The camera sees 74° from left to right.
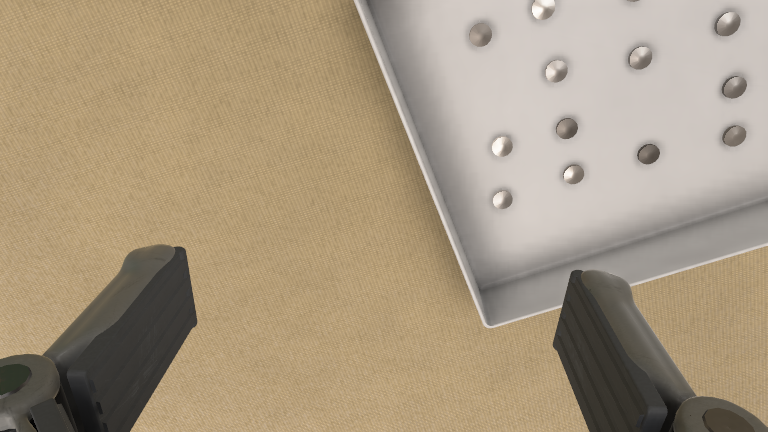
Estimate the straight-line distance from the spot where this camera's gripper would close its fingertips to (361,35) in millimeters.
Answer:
379

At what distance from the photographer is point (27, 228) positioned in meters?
0.56

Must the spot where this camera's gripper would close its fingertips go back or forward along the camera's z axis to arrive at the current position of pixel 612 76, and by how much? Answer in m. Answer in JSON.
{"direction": "forward", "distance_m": 0.334}

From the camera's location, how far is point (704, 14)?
1.459ft

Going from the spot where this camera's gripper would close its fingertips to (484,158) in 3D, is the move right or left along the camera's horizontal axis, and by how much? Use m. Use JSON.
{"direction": "right", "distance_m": 0.101}

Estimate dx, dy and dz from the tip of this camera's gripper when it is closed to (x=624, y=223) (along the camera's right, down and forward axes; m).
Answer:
(0.251, -0.013, 0.395)

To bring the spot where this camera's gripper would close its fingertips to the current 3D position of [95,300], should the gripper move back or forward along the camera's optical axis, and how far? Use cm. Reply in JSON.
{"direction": "back", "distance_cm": 2.5}

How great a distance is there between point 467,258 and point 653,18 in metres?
0.28

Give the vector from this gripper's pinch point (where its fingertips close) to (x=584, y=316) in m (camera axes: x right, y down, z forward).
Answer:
(0.048, 0.002, -0.018)

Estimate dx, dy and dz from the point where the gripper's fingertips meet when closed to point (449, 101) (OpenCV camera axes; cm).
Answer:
(6.4, -12.9, 34.9)

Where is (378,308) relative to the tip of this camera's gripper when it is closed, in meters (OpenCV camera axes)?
(-0.004, 0.086, 0.454)

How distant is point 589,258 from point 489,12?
27.2 centimetres

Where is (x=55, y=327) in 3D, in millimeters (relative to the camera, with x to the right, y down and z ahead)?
(-396, 134, 617)

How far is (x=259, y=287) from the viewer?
58.3cm

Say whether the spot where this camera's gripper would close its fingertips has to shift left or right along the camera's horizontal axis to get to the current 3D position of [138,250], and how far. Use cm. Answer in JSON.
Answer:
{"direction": "left", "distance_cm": 5.8}

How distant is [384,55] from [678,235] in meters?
0.34

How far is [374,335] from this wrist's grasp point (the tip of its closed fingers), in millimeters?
486

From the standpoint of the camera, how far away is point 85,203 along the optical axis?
0.55 metres

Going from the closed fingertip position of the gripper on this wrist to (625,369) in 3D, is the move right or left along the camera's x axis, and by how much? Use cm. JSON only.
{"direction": "right", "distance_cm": 4.8}

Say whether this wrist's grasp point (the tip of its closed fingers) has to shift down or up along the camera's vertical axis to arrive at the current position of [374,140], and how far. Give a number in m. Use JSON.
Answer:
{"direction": "up", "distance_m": 0.095}
